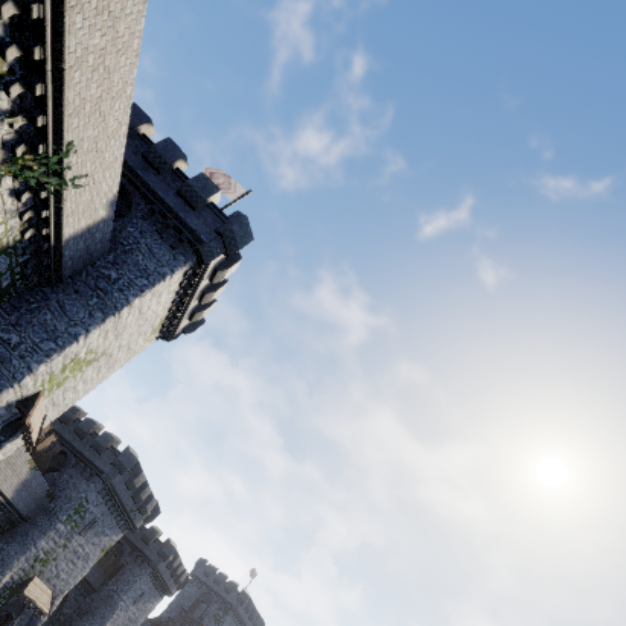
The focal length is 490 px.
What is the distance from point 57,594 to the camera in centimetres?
3960

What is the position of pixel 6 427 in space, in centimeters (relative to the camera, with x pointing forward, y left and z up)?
(2186, 1487, -551)

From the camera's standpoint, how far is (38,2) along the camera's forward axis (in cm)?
1008

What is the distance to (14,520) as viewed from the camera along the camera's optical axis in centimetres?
3424

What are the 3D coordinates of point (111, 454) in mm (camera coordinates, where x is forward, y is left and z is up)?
(40182, 17683, -12346)

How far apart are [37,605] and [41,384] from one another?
29.0m

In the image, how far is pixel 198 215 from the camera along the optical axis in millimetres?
24062

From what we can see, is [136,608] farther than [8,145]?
Yes

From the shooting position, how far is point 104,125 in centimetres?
1456

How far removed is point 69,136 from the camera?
1362 cm

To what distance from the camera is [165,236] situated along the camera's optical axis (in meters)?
23.2

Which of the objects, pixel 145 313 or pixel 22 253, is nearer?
pixel 22 253

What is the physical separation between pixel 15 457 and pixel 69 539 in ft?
44.0

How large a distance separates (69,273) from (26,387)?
16.5 feet

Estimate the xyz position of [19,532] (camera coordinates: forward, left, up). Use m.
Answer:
(34.71, 22.91, -16.99)

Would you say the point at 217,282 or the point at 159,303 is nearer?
the point at 159,303

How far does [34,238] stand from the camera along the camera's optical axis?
1684 cm

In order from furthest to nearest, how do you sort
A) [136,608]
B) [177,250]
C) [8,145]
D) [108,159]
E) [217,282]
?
[136,608]
[217,282]
[177,250]
[108,159]
[8,145]

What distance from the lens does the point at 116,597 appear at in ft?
163

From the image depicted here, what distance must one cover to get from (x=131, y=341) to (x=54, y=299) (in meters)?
7.06

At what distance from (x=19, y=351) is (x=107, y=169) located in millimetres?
7882

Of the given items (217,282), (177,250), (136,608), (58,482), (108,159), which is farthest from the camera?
(136,608)

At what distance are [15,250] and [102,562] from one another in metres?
44.4
